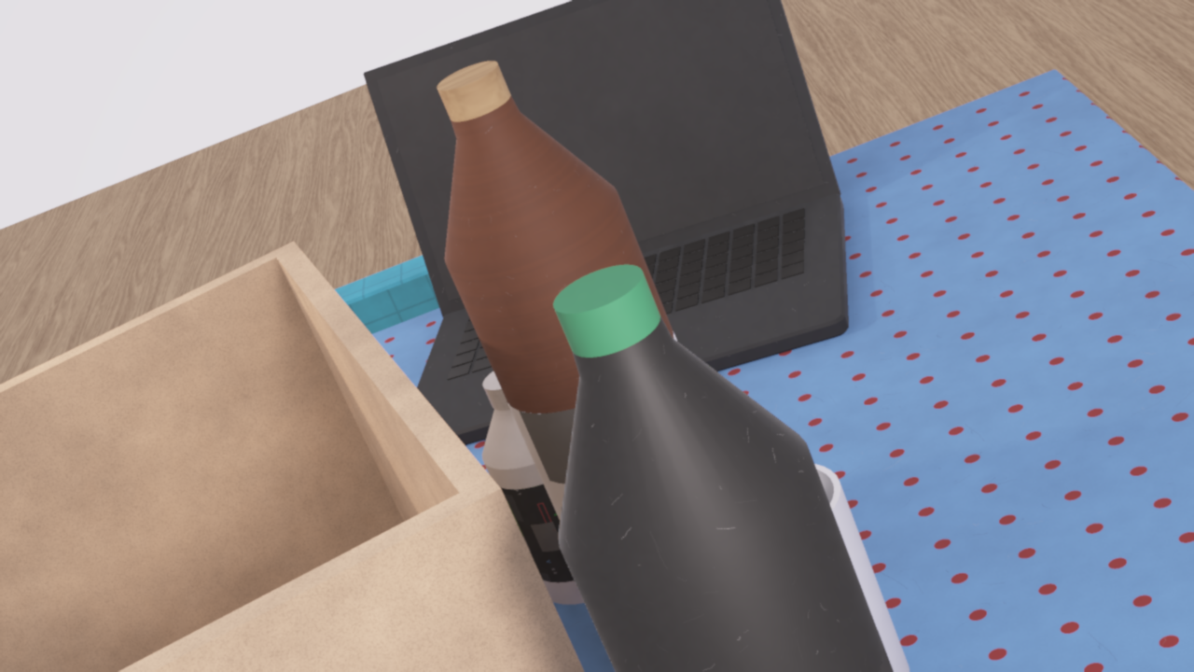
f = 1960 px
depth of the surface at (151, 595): 1.101 m.
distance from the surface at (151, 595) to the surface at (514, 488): 0.223 m.
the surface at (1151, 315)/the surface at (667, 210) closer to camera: The surface at (1151, 315).
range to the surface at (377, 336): 1.544 m.
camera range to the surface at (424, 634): 0.731 m.
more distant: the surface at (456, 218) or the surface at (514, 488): The surface at (514, 488).
